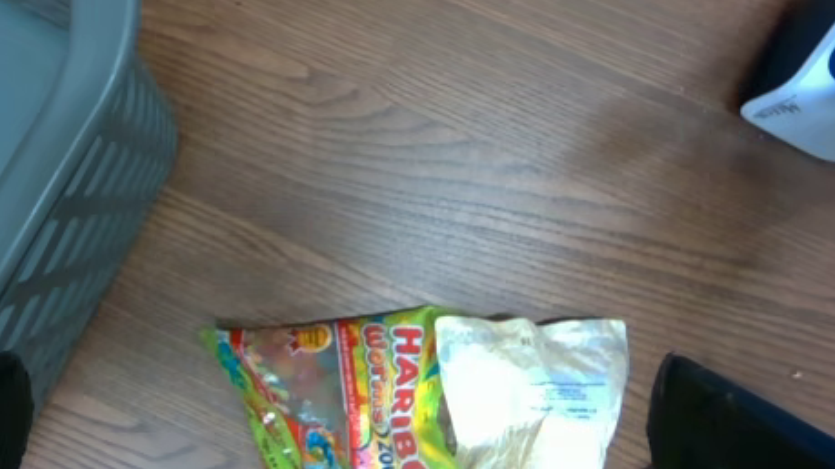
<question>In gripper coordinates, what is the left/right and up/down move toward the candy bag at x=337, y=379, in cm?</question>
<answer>right by 0.2 / down by 21.7</answer>
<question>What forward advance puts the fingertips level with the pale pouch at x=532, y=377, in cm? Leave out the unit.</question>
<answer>21.7</answer>
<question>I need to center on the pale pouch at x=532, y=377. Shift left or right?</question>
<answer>right</answer>
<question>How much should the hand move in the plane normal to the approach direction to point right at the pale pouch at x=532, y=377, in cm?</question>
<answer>right by 12.8 / down by 21.0</answer>
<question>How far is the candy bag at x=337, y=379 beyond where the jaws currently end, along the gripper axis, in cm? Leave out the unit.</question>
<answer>22.3</answer>
